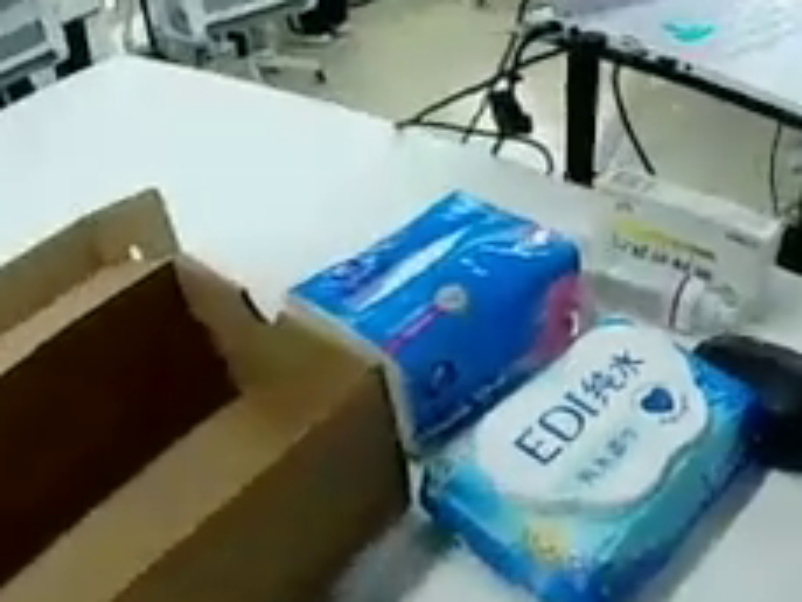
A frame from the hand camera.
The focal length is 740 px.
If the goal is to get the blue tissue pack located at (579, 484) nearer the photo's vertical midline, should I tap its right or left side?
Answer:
Right
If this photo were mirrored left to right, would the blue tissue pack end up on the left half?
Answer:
Yes
